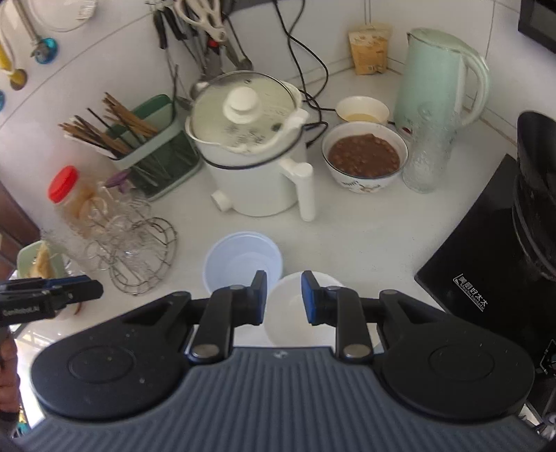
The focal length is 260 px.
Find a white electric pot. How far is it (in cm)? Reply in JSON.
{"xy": [261, 179], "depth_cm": 36.9}
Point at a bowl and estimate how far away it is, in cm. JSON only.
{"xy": [360, 127], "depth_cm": 45.7}
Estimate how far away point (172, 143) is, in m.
0.47
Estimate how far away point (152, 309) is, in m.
0.08
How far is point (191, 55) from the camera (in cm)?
44.1
